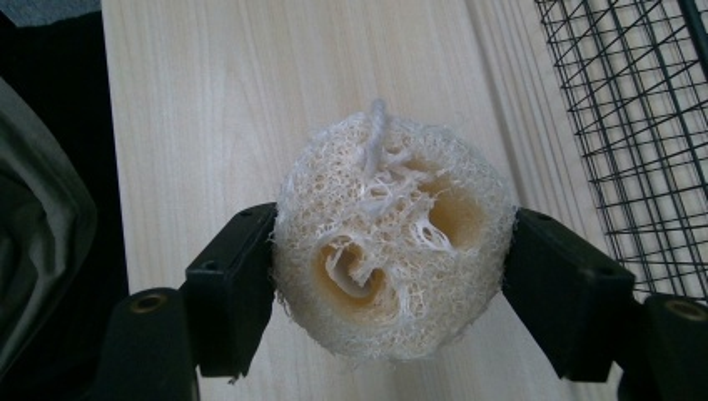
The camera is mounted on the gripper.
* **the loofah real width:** 5.0 centimeters
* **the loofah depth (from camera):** 7.3 centimeters
